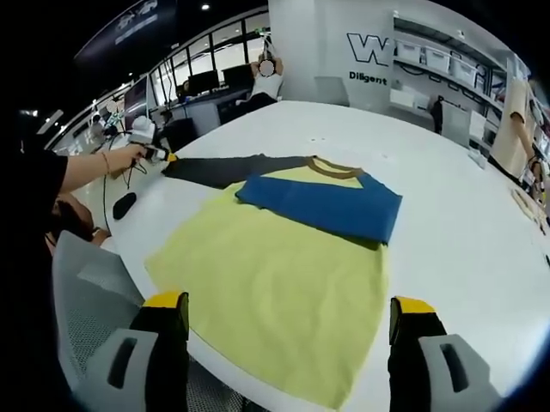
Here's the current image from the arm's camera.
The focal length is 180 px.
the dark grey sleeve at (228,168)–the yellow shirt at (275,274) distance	31 cm.
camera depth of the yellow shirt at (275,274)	24 cm.
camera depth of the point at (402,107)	136 cm.
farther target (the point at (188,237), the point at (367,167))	The point at (367,167).
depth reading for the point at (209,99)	171 cm.
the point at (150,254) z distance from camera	27 cm.
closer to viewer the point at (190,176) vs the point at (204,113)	The point at (190,176).
